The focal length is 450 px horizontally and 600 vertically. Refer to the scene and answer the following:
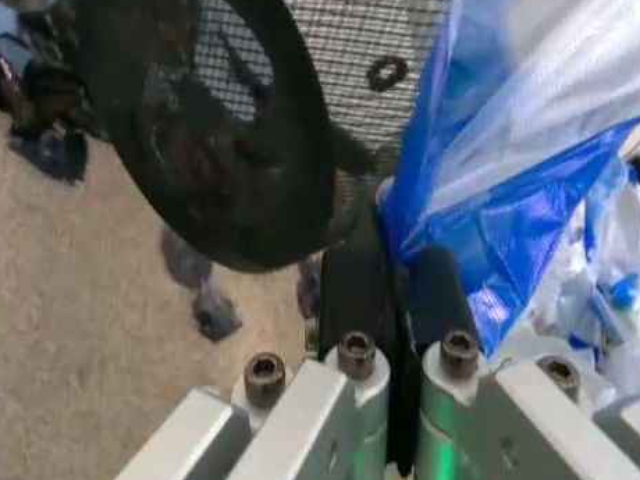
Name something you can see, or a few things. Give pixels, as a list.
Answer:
- trash bin (231, 77)

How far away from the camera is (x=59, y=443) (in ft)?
1.032

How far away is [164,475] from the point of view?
0.068 metres

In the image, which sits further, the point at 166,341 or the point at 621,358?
the point at 621,358

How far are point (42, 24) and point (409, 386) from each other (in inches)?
17.25

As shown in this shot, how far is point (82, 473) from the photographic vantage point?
0.319 meters

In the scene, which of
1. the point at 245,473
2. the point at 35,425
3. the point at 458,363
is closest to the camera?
the point at 245,473

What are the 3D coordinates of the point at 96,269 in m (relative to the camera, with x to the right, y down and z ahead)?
(-0.183, 0.018, 0.379)

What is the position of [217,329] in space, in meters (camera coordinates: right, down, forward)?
(-0.099, 0.066, 0.448)

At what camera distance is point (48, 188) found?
0.371m

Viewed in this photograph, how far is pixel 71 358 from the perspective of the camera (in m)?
0.340

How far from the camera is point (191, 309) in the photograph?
43.6 centimetres

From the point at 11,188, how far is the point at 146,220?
0.110 m

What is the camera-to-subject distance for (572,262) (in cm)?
77.6

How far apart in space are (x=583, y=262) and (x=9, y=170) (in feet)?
2.737

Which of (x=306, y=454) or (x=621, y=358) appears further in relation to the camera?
(x=621, y=358)

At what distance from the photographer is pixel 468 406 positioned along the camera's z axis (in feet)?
0.273
